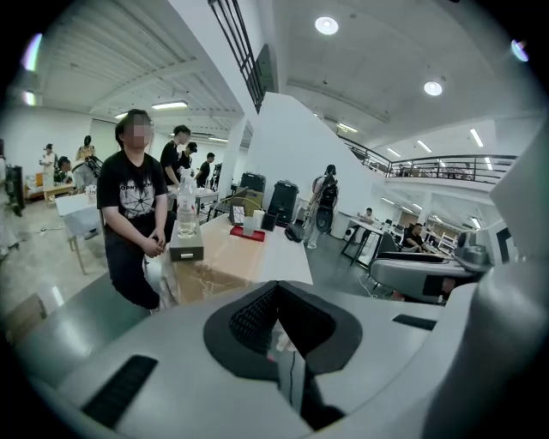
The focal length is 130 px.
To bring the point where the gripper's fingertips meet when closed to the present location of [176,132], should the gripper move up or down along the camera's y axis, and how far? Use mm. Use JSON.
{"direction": "up", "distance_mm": 1189}

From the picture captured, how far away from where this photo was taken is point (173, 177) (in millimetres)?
1363

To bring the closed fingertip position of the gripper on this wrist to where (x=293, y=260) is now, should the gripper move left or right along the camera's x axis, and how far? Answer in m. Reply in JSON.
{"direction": "right", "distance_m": 0.078}

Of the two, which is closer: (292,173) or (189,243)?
(189,243)

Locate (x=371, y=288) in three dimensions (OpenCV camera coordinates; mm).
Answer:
(1413, 1028, 1519)

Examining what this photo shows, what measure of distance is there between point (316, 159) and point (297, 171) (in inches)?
26.10

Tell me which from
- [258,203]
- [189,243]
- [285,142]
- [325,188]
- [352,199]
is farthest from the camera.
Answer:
[352,199]

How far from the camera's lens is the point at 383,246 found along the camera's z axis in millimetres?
1542

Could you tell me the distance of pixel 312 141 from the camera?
3177 millimetres

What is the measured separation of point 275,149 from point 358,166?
2.48m

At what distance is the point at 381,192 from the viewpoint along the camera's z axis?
4238 mm

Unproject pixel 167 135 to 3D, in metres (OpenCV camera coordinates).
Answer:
(-4.376, -3.374, 3.785)

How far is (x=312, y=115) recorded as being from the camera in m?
2.98

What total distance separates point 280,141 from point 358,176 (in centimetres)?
250.1

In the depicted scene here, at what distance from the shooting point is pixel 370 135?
13.835 feet

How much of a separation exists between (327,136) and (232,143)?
8.370 feet

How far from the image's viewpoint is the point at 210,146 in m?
4.44

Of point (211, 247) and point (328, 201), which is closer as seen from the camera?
point (211, 247)

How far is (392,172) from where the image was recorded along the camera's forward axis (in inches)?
170.11

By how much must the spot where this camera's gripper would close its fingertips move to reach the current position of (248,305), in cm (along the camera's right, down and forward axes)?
(-2.4, -0.3, -4.3)

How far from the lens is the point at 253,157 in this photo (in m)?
3.25

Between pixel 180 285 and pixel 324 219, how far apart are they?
2.14 meters

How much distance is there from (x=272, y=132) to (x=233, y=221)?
3.28 m

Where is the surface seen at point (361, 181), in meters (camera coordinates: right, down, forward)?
(2.599, -1.149, 3.441)

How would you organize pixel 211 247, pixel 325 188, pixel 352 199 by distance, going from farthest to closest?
pixel 352 199, pixel 325 188, pixel 211 247

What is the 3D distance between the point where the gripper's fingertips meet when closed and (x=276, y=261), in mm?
469

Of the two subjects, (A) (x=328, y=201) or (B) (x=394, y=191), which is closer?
(A) (x=328, y=201)
